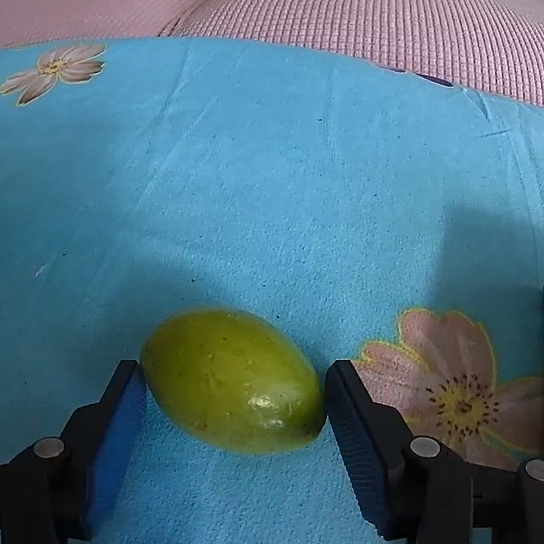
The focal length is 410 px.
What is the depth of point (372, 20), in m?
0.29
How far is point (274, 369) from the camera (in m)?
0.10
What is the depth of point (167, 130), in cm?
19.7
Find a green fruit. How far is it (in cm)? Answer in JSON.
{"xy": [228, 376], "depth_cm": 9.7}
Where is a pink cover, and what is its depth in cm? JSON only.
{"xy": [465, 27], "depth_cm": 27.2}
